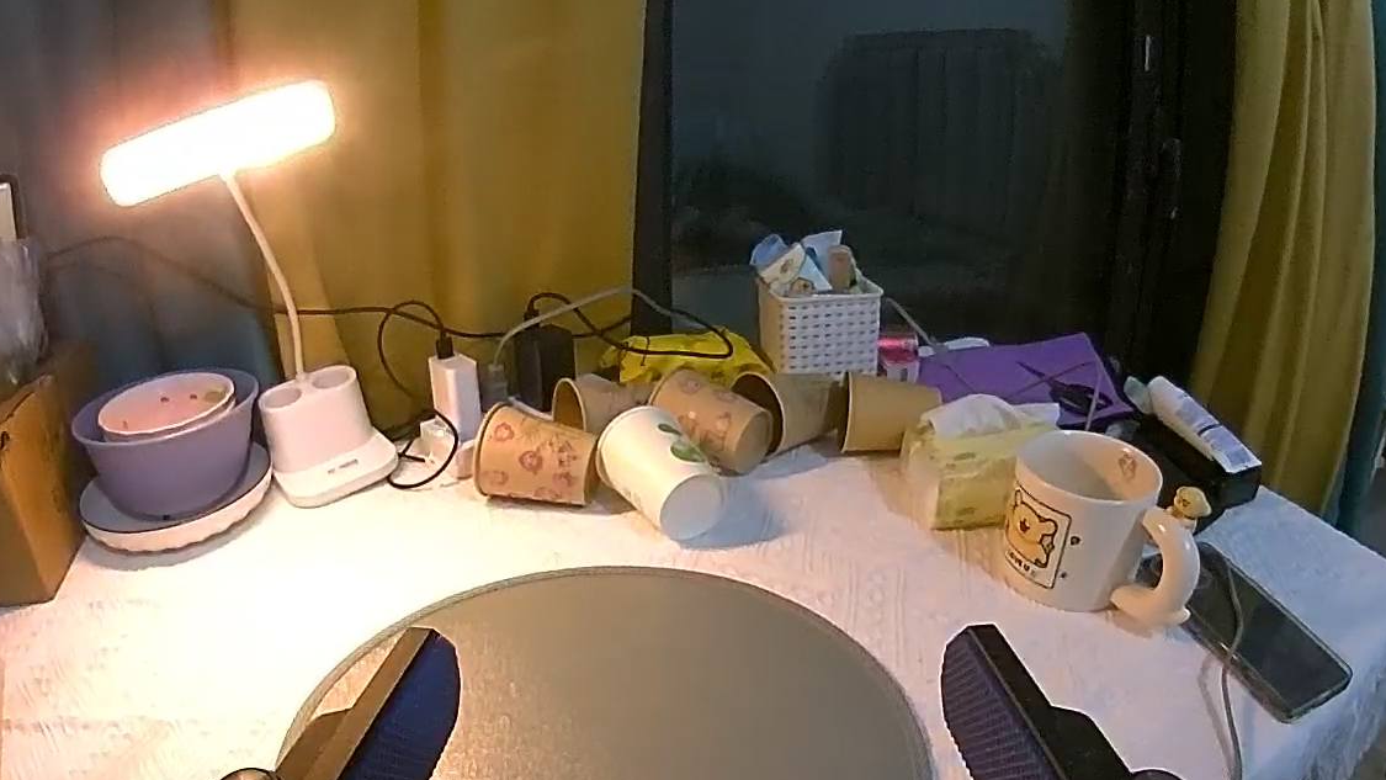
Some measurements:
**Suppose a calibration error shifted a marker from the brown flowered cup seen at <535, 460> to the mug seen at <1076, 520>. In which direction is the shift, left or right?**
right

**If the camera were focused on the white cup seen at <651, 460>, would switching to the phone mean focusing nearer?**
yes

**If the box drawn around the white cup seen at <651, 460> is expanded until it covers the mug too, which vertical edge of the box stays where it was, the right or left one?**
left

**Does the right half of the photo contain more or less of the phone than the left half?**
more

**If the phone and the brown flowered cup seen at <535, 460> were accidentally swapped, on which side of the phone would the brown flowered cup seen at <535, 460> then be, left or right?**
right

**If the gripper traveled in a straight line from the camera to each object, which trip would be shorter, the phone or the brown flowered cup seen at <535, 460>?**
the phone

